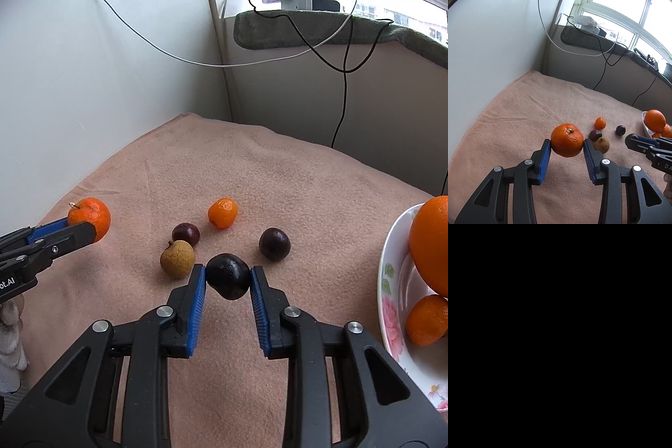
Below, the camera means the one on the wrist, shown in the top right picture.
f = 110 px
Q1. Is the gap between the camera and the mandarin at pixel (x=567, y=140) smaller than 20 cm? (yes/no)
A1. yes

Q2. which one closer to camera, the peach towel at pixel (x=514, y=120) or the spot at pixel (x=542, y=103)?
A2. The peach towel at pixel (x=514, y=120), I think.

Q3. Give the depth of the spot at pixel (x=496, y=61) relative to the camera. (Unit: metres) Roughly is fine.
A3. The depth is 0.16 m.

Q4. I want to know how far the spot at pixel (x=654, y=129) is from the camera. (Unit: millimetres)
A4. It's roughly 206 mm from the lens.

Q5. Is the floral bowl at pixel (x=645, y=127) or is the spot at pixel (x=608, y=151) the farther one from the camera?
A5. The farther one is the floral bowl at pixel (x=645, y=127).

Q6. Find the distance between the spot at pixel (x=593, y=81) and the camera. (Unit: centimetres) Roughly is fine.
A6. It's roughly 45 cm from the lens.

